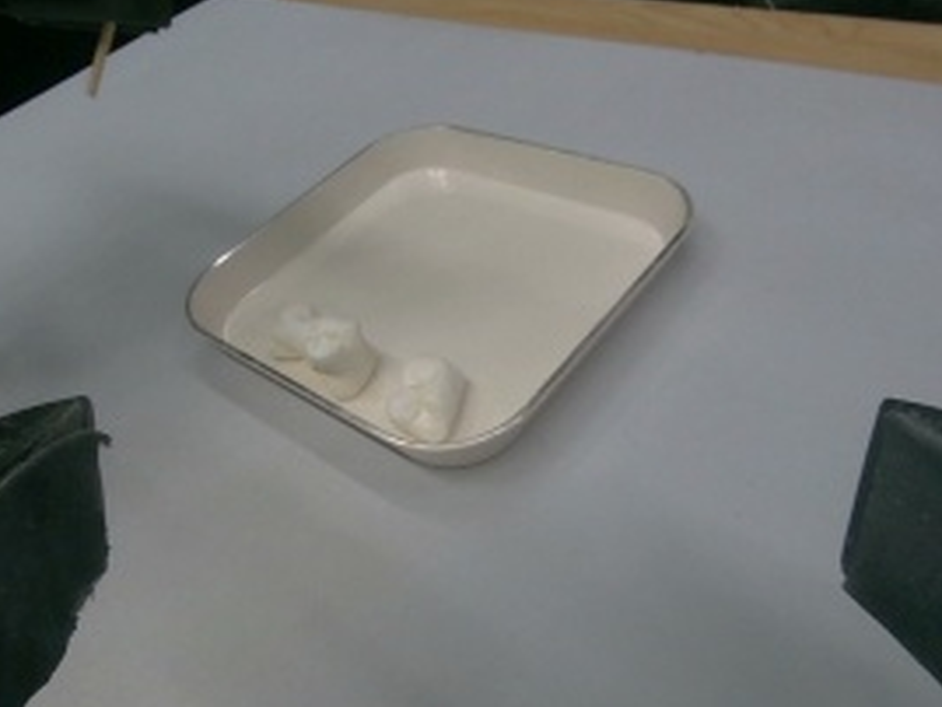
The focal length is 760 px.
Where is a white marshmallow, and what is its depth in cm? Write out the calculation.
Pixel: (425, 404)
Edges: (395, 388), (455, 408)
Apparent size = sqrt((455 - 395)^2 + (408 - 388)^2) = 63 px
Actual size: about 2.0 cm
Depth = focal length * actual size / apparent size = 760 * 2.0 / 63 = 24.1 cm
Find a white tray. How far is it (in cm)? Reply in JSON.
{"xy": [474, 239], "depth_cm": 30.8}
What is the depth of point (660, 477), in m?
0.215
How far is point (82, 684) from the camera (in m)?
0.209
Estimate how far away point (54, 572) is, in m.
0.076
